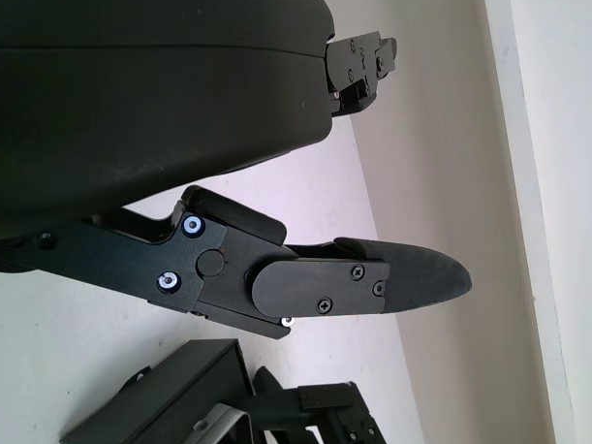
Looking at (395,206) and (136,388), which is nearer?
(136,388)

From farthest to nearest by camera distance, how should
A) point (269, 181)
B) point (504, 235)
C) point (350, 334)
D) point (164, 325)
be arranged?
point (504, 235)
point (350, 334)
point (269, 181)
point (164, 325)

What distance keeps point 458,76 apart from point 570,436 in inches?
18.42

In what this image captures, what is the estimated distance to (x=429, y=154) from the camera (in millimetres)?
500

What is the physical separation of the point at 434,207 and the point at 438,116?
0.393ft

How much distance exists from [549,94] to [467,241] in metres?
0.199

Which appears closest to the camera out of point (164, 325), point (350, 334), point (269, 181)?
point (164, 325)

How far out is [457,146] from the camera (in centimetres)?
48.1

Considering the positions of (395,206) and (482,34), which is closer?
(482,34)

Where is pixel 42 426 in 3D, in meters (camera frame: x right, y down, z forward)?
(-0.096, 0.077, 0.144)

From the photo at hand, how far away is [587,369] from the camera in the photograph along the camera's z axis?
0.481m

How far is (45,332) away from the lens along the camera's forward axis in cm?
15.0

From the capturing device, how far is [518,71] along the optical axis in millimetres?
412

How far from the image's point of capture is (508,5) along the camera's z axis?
40.9 cm

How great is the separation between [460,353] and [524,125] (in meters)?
0.319

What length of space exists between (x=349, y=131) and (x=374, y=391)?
31.9 cm

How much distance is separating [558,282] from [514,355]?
115mm

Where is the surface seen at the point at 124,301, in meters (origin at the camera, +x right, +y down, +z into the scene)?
(-0.082, 0.038, 0.183)

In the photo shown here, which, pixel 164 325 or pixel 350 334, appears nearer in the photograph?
pixel 164 325

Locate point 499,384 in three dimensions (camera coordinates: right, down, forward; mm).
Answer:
(282, 225, 522)

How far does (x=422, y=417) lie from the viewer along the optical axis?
57.7 cm

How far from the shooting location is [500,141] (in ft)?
1.491

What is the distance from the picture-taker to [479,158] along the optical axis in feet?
1.547
